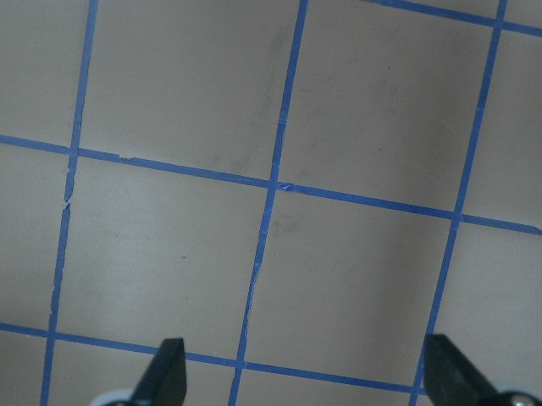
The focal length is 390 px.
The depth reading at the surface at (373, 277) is 50.2 centimeters.
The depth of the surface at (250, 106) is 47.7 centimeters.
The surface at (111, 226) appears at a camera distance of 48.5 centimeters.
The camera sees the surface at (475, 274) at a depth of 50.6 centimeters.
